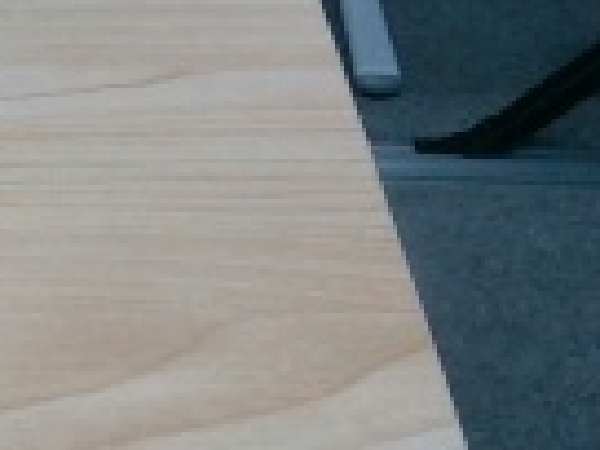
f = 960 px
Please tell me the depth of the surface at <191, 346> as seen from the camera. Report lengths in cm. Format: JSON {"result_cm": 17.4}
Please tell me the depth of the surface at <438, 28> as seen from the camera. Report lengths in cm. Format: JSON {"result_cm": 168.3}
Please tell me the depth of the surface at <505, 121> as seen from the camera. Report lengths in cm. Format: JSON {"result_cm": 133.9}
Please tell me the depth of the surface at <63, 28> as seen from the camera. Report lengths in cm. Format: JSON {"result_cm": 27.2}
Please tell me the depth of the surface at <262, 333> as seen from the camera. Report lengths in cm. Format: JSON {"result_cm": 17.9}
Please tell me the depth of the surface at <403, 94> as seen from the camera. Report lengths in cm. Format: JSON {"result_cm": 148.6}
